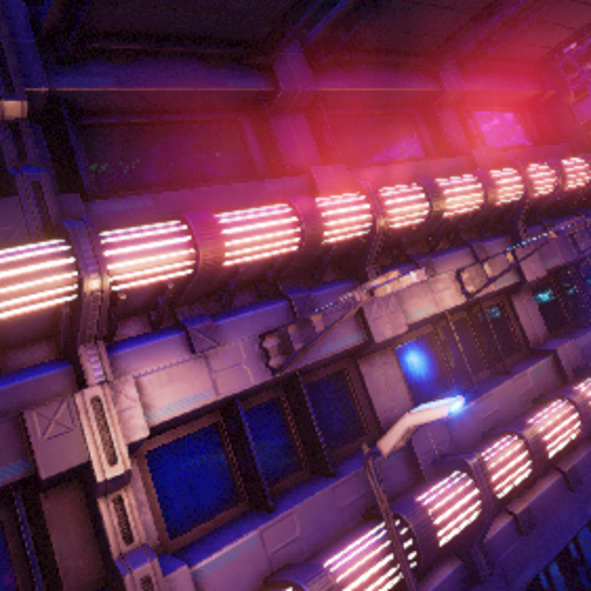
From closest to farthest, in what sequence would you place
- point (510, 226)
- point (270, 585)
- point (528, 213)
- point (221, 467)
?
point (270, 585), point (221, 467), point (510, 226), point (528, 213)

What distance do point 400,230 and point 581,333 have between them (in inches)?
251

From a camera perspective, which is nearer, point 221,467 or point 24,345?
point 24,345

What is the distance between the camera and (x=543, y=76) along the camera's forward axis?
1798 cm

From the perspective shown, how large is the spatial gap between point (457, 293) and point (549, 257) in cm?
382

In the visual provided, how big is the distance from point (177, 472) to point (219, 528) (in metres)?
0.92

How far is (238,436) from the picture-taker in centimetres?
987

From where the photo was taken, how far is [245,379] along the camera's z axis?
32.1 ft

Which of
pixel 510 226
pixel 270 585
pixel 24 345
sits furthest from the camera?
pixel 510 226

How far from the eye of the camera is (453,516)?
33.6ft

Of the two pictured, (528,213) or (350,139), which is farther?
(528,213)

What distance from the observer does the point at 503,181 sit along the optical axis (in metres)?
13.7

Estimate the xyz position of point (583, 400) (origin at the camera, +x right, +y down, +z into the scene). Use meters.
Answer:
(5.54, 1.92, 12.93)

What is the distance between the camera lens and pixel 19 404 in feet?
26.5

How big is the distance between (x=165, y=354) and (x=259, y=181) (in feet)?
10.9

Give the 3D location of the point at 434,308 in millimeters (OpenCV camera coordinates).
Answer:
(2625, 157, 12571)

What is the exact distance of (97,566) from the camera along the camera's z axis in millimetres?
8365

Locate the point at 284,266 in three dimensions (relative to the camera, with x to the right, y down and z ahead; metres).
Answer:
(-0.13, -0.52, 10.47)

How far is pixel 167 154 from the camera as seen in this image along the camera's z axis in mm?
10858

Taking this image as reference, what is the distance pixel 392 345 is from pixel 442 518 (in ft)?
10.7

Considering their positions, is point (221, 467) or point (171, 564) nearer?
point (171, 564)

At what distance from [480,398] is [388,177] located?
4.47 m

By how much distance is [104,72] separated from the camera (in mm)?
9725
